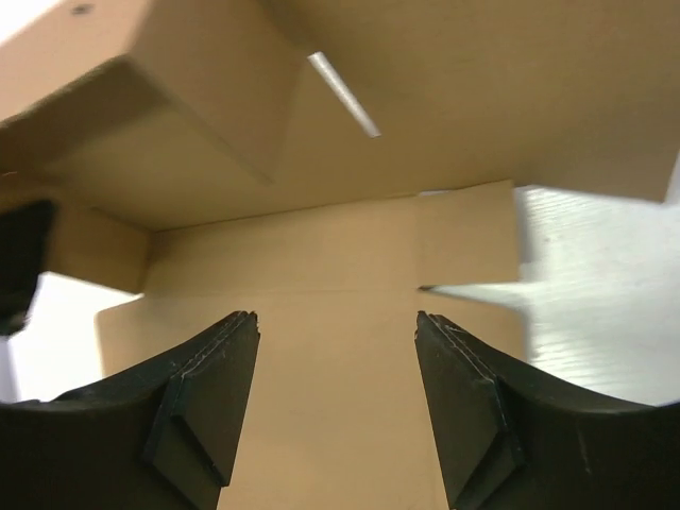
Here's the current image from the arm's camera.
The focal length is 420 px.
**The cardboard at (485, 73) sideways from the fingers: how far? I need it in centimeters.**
It comes to 6 cm to the right.

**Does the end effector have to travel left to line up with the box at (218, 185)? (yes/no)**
yes

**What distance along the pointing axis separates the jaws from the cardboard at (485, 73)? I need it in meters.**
About 0.07 m along the axis.

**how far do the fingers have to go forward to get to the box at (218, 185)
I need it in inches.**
Still 5 in.

